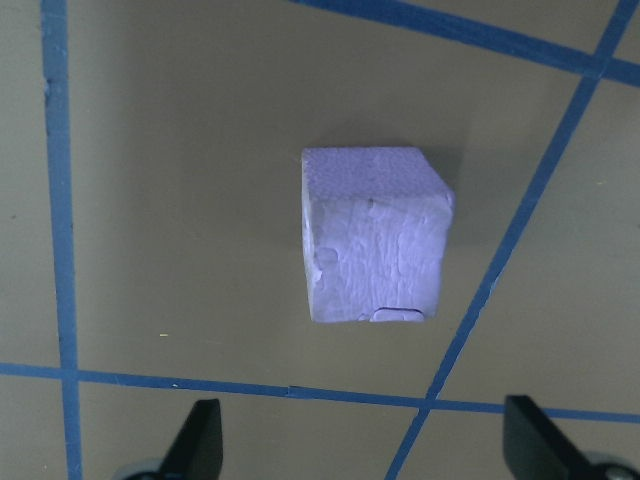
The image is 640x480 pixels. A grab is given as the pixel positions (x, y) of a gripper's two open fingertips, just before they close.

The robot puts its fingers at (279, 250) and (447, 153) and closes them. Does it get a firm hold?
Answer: Yes

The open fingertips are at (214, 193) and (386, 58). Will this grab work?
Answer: No

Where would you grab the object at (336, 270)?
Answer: [[292, 279], [456, 175]]

